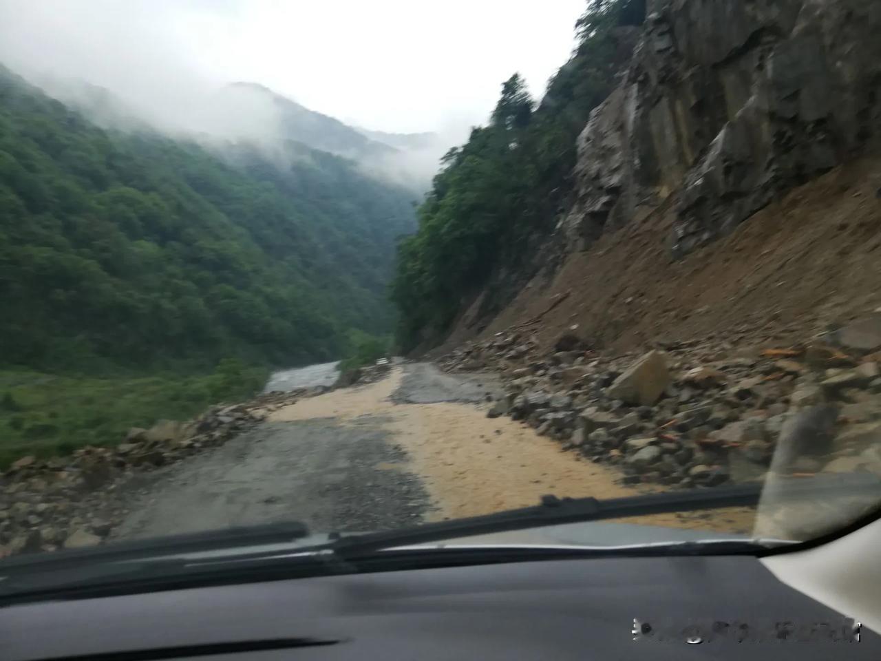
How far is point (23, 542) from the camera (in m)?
5.824
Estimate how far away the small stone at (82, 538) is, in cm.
568.4
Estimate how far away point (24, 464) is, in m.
8.445
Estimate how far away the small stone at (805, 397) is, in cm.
649.6
